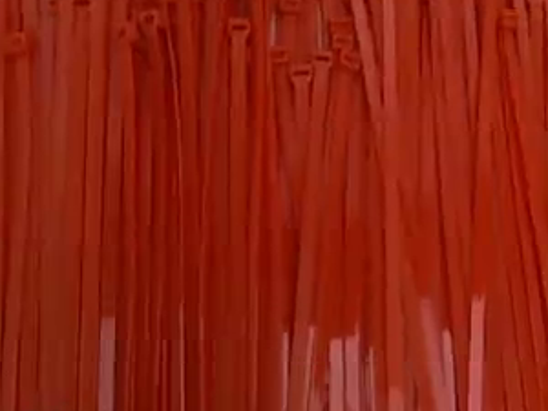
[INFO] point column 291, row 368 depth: 27.4 cm.
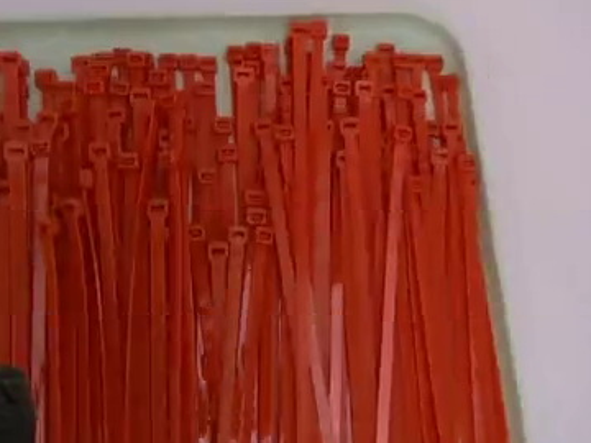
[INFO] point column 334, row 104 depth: 31.3 cm.
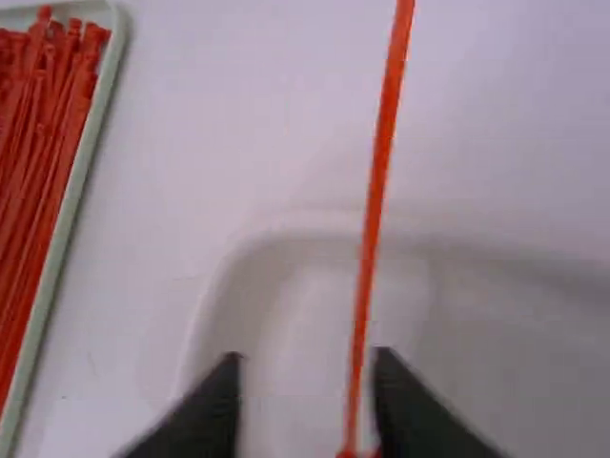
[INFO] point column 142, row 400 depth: 22.0 cm.
